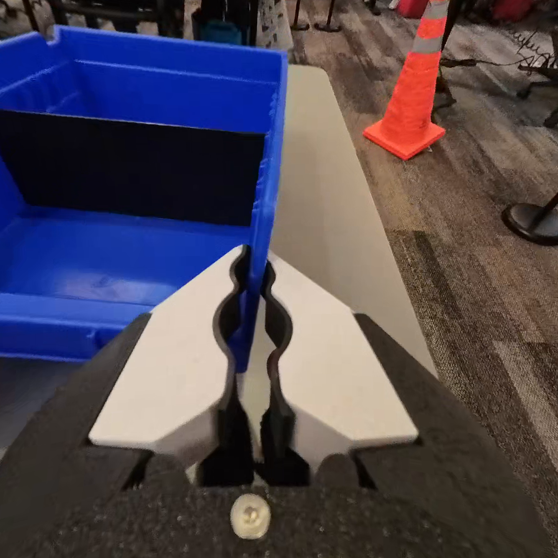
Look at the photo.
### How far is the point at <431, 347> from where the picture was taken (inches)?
roughly 41.3in

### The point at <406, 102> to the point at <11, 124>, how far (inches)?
roughly 68.6in

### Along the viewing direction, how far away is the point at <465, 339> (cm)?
roughly 108.5cm

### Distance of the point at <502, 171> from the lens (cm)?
roughly 176.2cm

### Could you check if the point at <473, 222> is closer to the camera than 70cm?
no

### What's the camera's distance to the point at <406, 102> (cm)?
roughly 161.3cm

